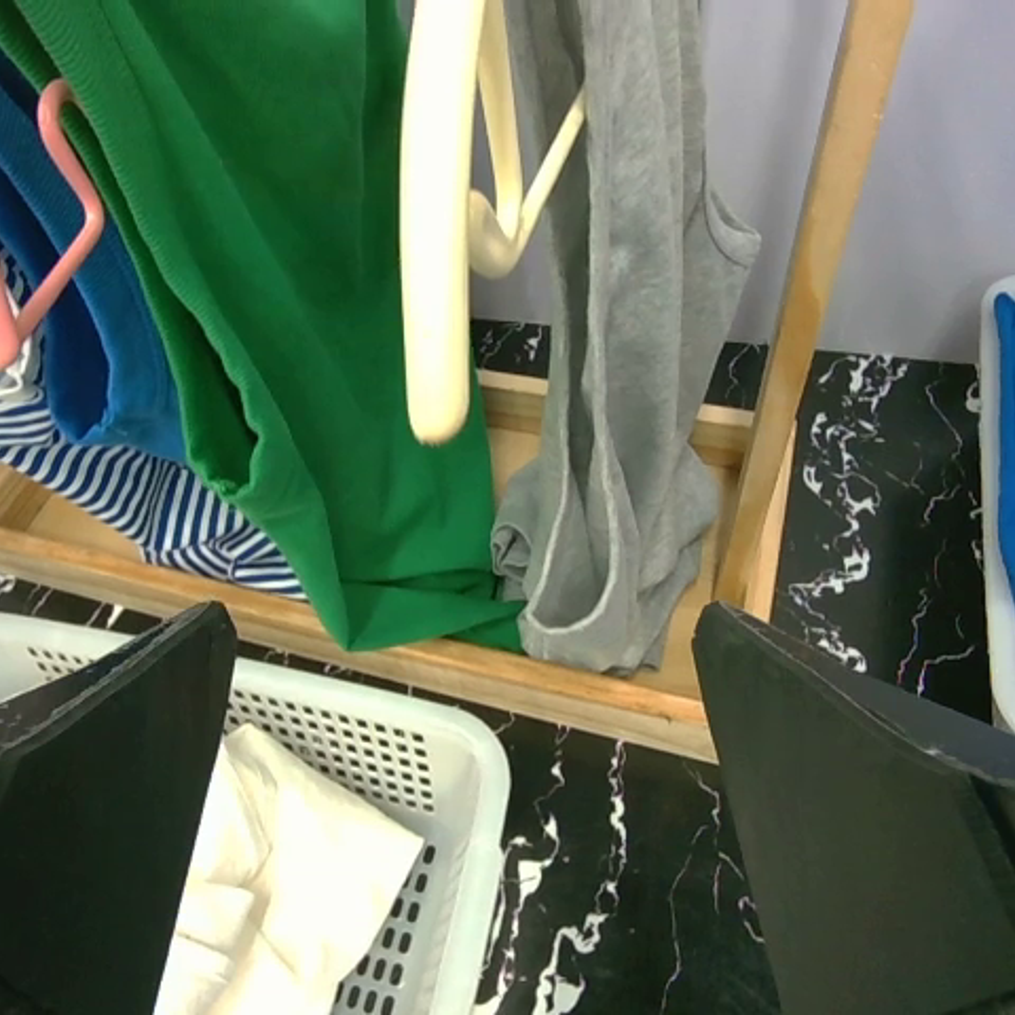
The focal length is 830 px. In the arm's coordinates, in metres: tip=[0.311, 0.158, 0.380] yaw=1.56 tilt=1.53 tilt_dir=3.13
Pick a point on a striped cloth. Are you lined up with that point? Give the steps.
Striped cloth: pixel (144, 495)
Spot straight below the gripper: (556, 975)
Offset right in the picture: about -0.197 m
Offset up in the picture: about 0.208 m
Picture right, in the arm's axes = (cos(yaw), sin(yaw)) = (cos(1.56), sin(1.56)) = (0.011, 1.000)
Picture up, in the arm's axes = (-sin(yaw), cos(yaw)) = (-1.000, 0.011)
Move = offset right * picture right + offset up * picture up = -0.197 * (0.011, 1.000) + 0.208 * (-1.000, 0.011) = (-0.210, -0.195) m
Target = tip + move = (0.311, 0.158) + (-0.210, -0.195) = (0.101, -0.037) m
Length of the move = sqrt((-0.210)^2 + (-0.195)^2) = 0.287 m
Lined up (within 0.02 m)? 0.287 >= 0.02, so no
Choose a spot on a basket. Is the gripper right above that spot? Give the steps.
Basket: pixel (421, 760)
Spot straight below the gripper: (556, 975)
Offset right in the picture: about -0.061 m
Offset up in the picture: about 0.092 m
Picture right, in the arm's axes = (cos(yaw), sin(yaw)) = (cos(1.56), sin(1.56)) = (0.011, 1.000)
Picture up, in the arm's axes = (-sin(yaw), cos(yaw)) = (-1.000, 0.011)
Move = offset right * picture right + offset up * picture up = -0.061 * (0.011, 1.000) + 0.092 * (-1.000, 0.011) = (-0.093, -0.060) m
Target = tip + move = (0.311, 0.158) + (-0.093, -0.060) = (0.218, 0.098) m
Length of the move = sqrt((-0.093)^2 + (-0.060)^2) = 0.111 m
Lined up (within 0.02 m)? 0.111 >= 0.02, so no
